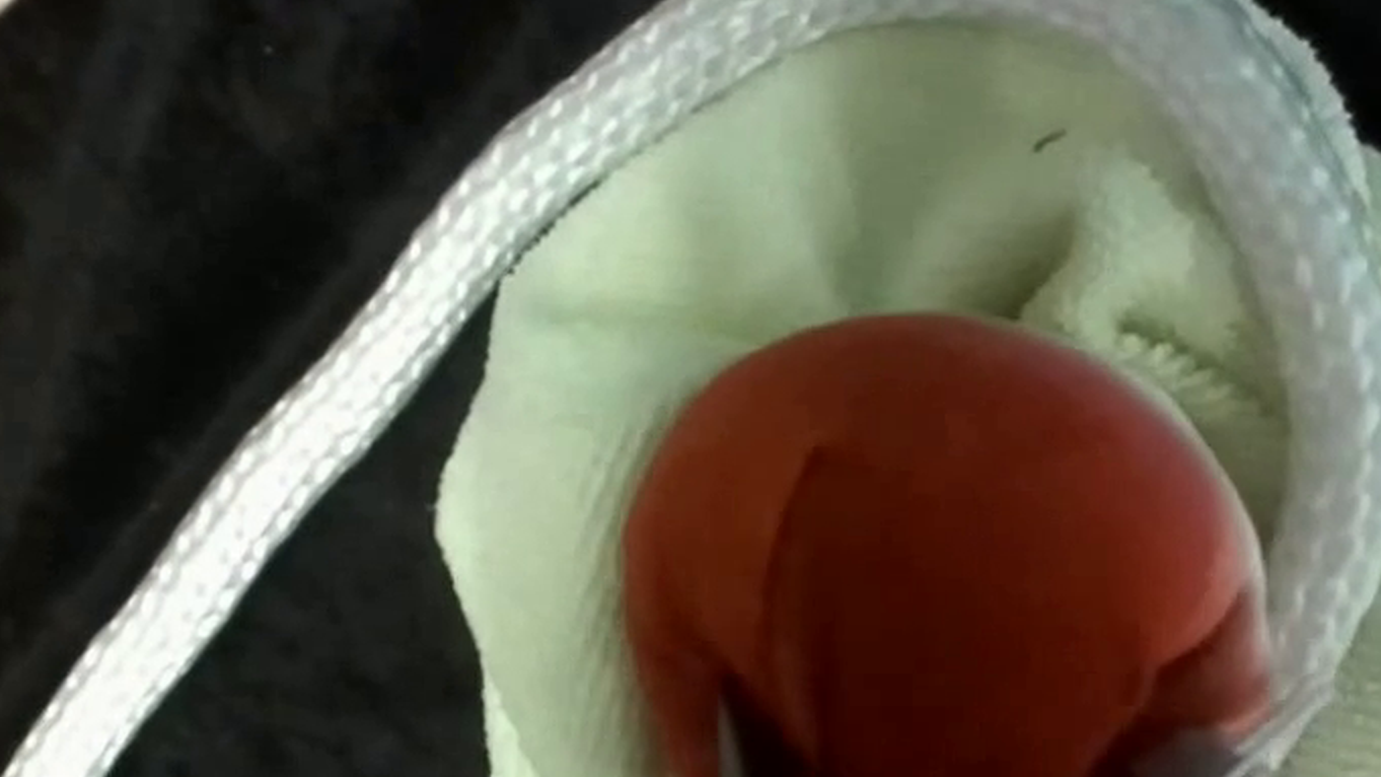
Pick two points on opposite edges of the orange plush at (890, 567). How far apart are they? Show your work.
True size ≈ 5.3 cm
Endpoints: (701, 393), (1108, 769)
Size in the image = √((1108 − 701)² + (769 − 393)²) = 554 px
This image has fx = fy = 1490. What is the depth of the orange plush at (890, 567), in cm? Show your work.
Depth = focal length × true size ÷ size in the image = 1490 × 5.3 ÷ 554 = 14.3 cm
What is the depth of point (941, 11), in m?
0.17
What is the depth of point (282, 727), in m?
0.23
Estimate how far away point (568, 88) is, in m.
0.21
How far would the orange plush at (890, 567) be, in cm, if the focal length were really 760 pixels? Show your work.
Depth = focal length × true size ÷ size in the image = 760 × 5.3 ÷ 554 = 7.3 cm
